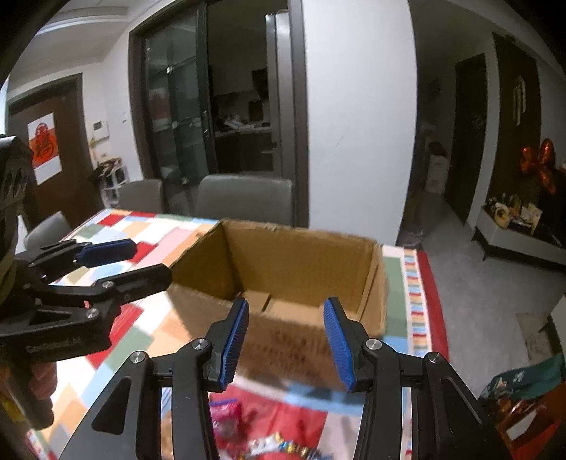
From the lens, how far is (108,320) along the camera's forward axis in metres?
0.072

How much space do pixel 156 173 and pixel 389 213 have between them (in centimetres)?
202.6

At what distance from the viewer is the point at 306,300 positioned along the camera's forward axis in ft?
1.170

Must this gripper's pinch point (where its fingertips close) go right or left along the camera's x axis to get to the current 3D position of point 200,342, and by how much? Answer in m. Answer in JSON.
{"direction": "left", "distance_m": 0.036}

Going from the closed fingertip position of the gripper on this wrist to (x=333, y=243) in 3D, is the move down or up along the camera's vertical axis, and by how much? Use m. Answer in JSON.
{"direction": "up", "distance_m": 0.036}

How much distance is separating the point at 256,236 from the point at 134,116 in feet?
6.569

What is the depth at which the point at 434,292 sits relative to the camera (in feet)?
1.186

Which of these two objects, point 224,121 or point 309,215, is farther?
point 224,121

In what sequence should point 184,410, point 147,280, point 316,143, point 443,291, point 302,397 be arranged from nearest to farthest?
1. point 184,410
2. point 147,280
3. point 302,397
4. point 316,143
5. point 443,291

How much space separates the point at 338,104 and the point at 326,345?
1.175 meters

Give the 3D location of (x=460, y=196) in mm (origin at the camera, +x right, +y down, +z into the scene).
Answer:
(2218, -608, 2091)

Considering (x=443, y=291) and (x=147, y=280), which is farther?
(x=443, y=291)

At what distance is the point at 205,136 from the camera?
4.595ft

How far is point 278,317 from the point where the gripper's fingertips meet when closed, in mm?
50

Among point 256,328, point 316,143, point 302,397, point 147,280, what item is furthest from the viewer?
point 316,143

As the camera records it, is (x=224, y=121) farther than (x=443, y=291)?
Yes

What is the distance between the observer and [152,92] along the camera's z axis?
1288 mm

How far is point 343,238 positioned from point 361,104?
40.36 inches

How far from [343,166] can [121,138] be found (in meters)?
2.060

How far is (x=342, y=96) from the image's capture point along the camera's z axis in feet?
3.070

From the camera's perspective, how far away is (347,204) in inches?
50.77

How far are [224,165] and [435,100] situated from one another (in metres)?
3.583

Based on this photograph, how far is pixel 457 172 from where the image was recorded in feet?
7.032

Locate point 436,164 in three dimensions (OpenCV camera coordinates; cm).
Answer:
(219.3, -116.4, 248.0)

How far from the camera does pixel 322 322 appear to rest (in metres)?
0.326

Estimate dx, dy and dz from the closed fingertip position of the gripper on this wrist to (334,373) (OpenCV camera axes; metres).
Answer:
(0.050, 0.102, 0.070)

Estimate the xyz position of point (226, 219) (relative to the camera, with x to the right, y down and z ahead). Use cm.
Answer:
(-19.5, -8.0, 69.5)
